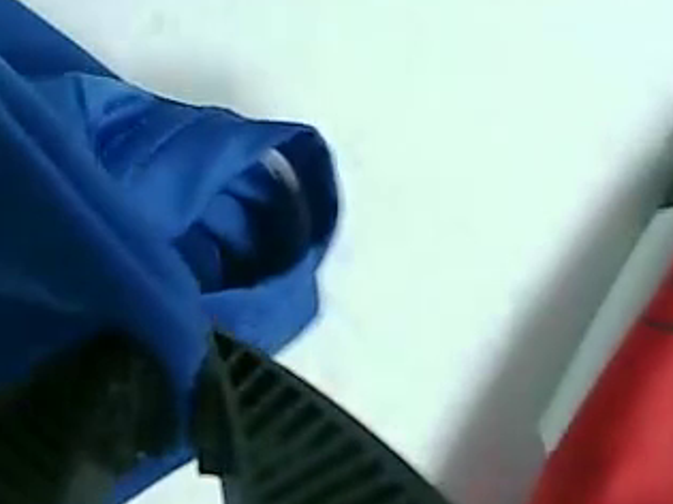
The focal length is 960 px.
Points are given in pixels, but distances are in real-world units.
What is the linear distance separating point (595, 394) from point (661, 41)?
0.108 meters

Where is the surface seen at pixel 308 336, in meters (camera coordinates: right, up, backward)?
(-0.007, -0.021, -0.245)

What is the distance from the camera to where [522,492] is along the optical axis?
256mm

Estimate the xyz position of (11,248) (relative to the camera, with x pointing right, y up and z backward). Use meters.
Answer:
(-0.047, 0.000, -0.134)

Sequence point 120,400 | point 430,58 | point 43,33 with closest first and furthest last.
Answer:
1. point 120,400
2. point 43,33
3. point 430,58

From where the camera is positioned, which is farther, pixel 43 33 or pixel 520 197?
pixel 520 197

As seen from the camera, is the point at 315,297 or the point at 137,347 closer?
the point at 137,347

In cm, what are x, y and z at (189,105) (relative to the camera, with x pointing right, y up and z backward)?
(-3.4, 3.4, -22.0)

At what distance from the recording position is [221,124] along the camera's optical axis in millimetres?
213

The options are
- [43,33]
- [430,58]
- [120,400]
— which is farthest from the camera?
[430,58]

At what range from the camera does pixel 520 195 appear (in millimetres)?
266

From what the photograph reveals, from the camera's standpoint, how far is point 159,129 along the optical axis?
211mm

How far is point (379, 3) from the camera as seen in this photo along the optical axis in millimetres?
261

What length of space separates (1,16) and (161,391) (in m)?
0.127

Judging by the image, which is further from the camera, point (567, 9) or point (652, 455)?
point (567, 9)

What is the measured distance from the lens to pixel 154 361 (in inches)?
5.22

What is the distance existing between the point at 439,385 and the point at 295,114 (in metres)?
0.079

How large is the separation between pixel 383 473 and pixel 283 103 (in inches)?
6.25

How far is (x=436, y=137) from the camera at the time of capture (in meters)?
0.261

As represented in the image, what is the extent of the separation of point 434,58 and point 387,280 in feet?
0.205

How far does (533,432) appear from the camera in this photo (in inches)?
10.20

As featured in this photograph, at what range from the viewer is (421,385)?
9.91 inches

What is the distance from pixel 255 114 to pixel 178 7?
0.113 feet
